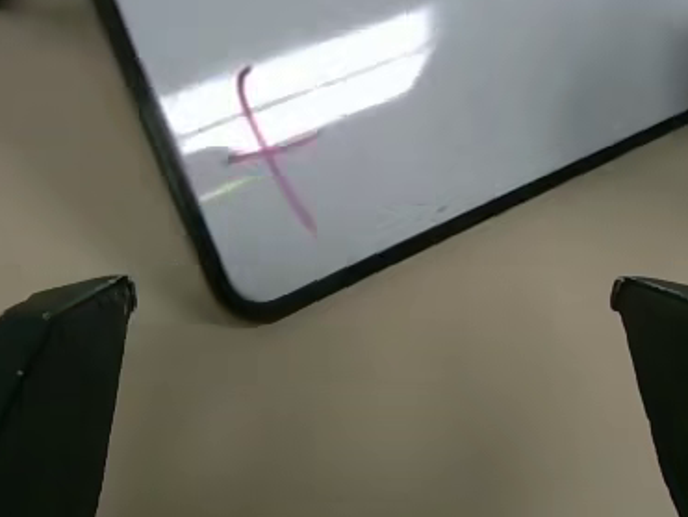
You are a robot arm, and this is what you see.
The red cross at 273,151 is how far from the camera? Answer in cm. 17.9
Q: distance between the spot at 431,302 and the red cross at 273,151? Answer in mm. 57
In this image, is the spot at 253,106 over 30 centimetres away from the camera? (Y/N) N
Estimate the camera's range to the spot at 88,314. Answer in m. 0.084
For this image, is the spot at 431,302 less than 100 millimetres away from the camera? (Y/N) N
